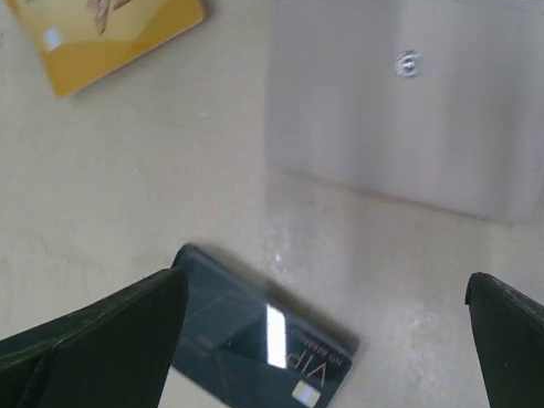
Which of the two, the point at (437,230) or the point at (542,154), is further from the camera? The point at (437,230).
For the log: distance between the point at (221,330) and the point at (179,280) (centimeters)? 8cm.
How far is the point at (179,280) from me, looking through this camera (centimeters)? 15cm.
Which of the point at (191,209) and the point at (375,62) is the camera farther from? The point at (191,209).
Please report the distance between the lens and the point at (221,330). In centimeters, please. 22cm.
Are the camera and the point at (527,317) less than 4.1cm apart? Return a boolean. False
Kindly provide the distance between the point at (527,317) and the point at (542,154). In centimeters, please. 7cm.
